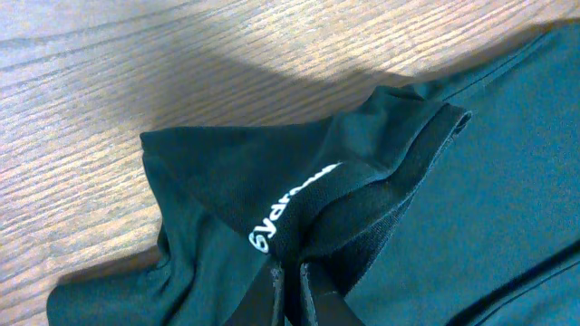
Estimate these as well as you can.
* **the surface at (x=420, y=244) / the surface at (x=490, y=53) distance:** 181 millimeters.
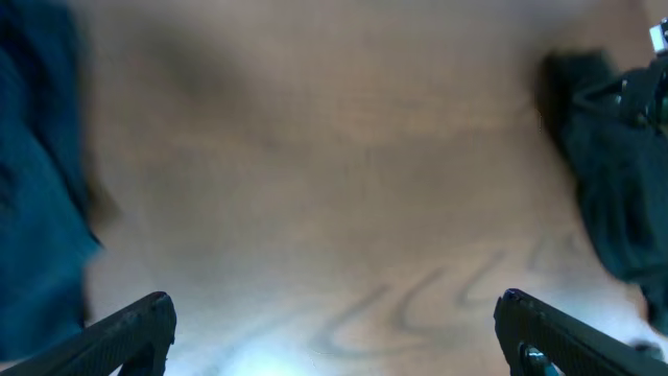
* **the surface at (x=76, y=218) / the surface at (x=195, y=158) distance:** 124 millimeters.
